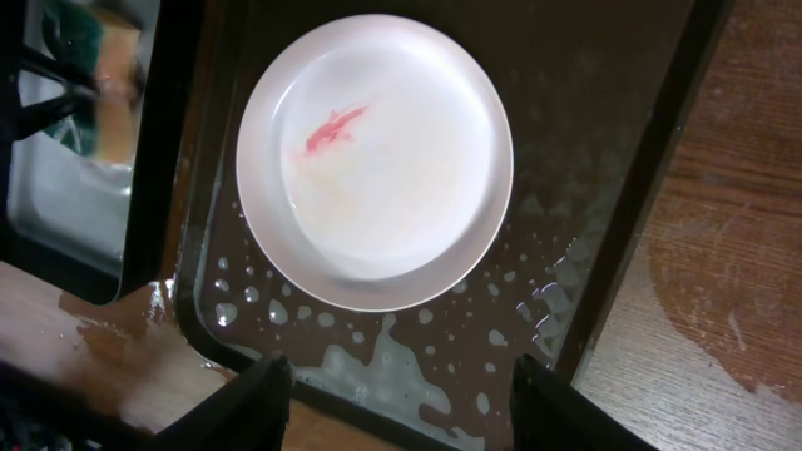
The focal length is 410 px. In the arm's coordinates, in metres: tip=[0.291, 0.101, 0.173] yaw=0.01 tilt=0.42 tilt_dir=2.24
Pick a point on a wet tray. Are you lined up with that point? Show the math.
Wet tray: at (414, 363)
Going straight down, the gripper lands at: (470, 252)
Error right in the picture ≈ -0.037 m
Error up in the picture ≈ -0.084 m
Picture right, in the arm's axes = (cos(yaw), sin(yaw)) = (cos(0.01), sin(0.01)) = (1.000, 0.010)
Picture up, in the arm's axes = (-sin(yaw), cos(yaw)) = (-0.010, 1.000)
Move = error right × picture right + error up × picture up = -0.037 × (1.000, 0.010) + (-0.084) × (-0.010, 1.000) = (-0.036, -0.084) m
Target = tip + move = (0.291, 0.101) + (-0.036, -0.084) = (0.255, 0.017) m
Distance to move = √((-0.036)² + (-0.084)²) = 0.091 m
Lined up (within 0.02 m)? 0.091 ≥ 0.02, so no
